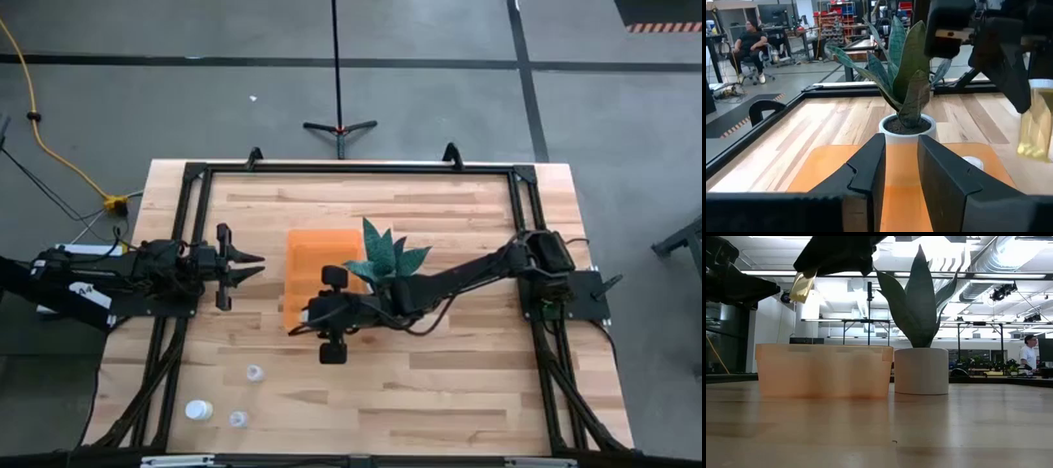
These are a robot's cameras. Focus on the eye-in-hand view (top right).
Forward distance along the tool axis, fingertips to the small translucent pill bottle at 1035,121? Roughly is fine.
9 centimetres
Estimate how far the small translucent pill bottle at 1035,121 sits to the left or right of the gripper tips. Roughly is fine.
12 centimetres to the right
